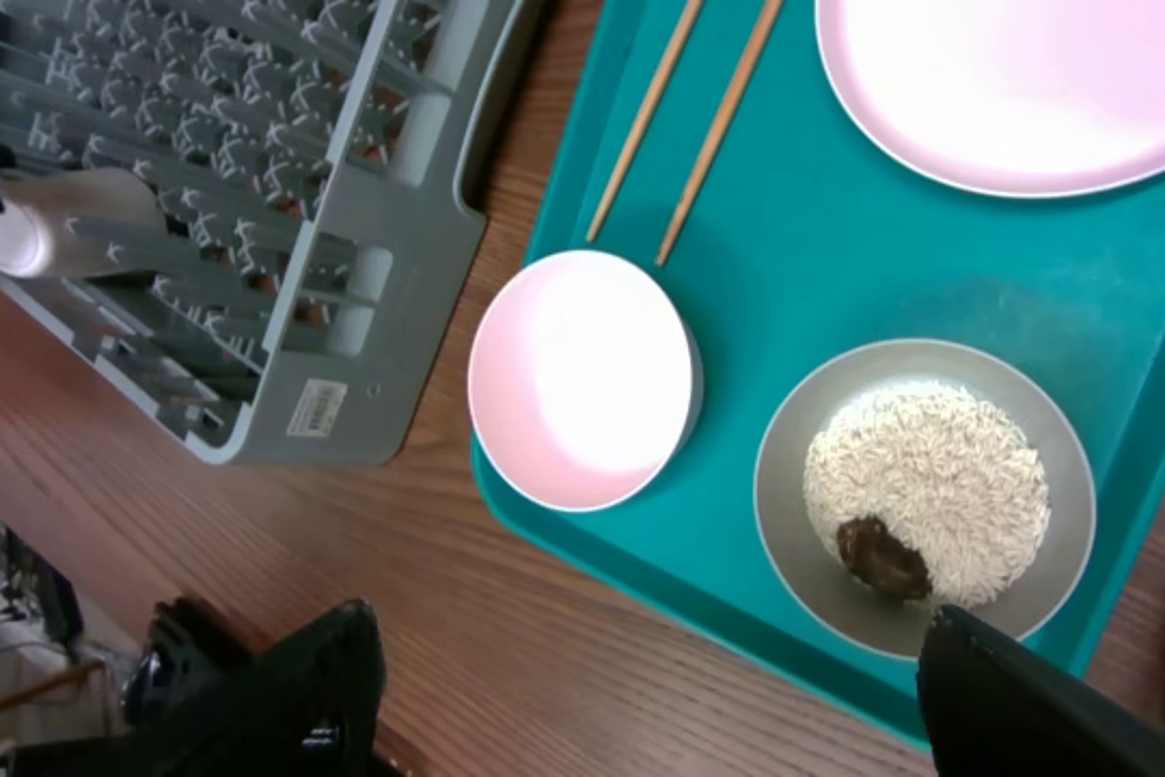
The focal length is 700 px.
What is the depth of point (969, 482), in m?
0.278
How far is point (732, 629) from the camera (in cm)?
32.6
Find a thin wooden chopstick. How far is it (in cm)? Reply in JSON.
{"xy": [607, 201], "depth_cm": 36.7}
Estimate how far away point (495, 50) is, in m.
0.362
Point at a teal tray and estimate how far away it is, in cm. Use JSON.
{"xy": [838, 255], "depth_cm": 31.8}
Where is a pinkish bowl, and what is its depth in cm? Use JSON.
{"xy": [583, 374], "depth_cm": 36.2}
